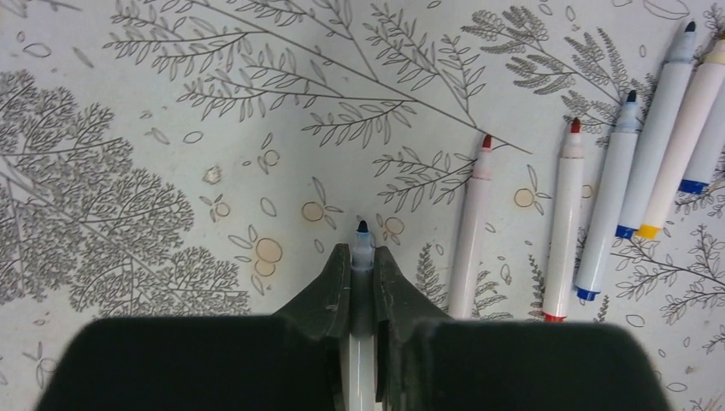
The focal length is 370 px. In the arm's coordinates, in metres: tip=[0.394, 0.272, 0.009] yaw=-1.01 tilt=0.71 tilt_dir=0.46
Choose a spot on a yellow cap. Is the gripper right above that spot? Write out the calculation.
Yellow cap: at (648, 231)
Spot straight below the gripper: (363, 251)
Offset right in the image: about 0.119 m
Offset up in the image: about 0.008 m
Image right, in the arm's axes = (cos(yaw), sin(yaw)) = (cos(-1.01), sin(-1.01)) = (0.532, -0.847)
Image up, in the arm's axes = (-sin(yaw), cos(yaw)) = (0.847, 0.532)
Move = offset right * image right + offset up * image up = 0.119 * (0.532, -0.847) + 0.008 * (0.847, 0.532) = (0.070, -0.097) m
Target = tip + move = (0.394, 0.272) + (0.070, -0.097) = (0.464, 0.175) m
Distance to move = sqrt(0.070^2 + (-0.097)^2) = 0.120 m
Lined up (within 0.02 m)? 0.120 >= 0.02, so no
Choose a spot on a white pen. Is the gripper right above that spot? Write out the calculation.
White pen: at (675, 74)
Spot straight below the gripper: (363, 251)
Offset right in the image: about 0.123 m
Offset up in the image: about 0.070 m
Image right, in the arm's axes = (cos(yaw), sin(yaw)) = (cos(-1.01), sin(-1.01)) = (0.532, -0.847)
Image up, in the arm's axes = (-sin(yaw), cos(yaw)) = (0.847, 0.532)
Move = offset right * image right + offset up * image up = 0.123 * (0.532, -0.847) + 0.070 * (0.847, 0.532) = (0.125, -0.067) m
Target = tip + move = (0.394, 0.272) + (0.125, -0.067) = (0.519, 0.205) m
Distance to move = sqrt(0.125^2 + (-0.067)^2) = 0.142 m
Lined up (within 0.02 m)? 0.142 >= 0.02, so no
